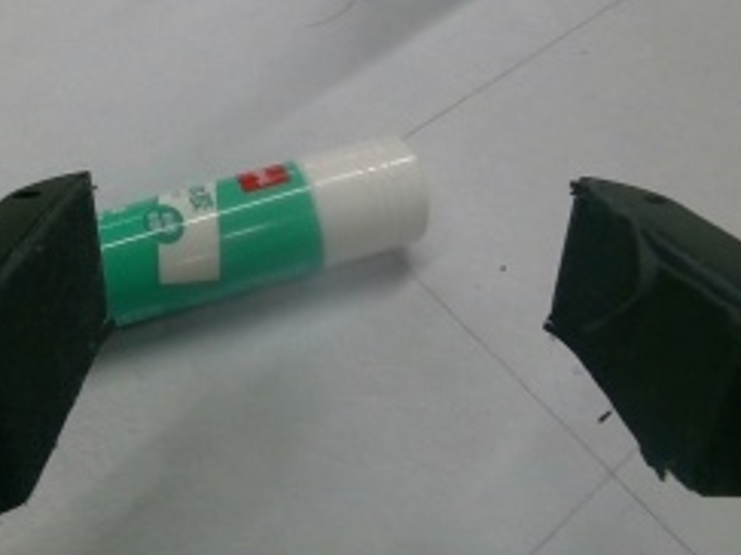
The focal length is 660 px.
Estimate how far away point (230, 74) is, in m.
0.189
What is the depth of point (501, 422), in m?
0.139
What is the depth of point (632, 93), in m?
0.190
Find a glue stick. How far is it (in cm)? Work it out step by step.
Position in the image: (266, 224)
Opposite edges: (246, 170), (277, 282)
Apparent span = √((277 - 246)² + (282 - 170)²) = 116 px
True span ≈ 2.5 cm
Distance = focal length · true span / apparent span = 660 · 2.5 / 116 = 14.2 cm
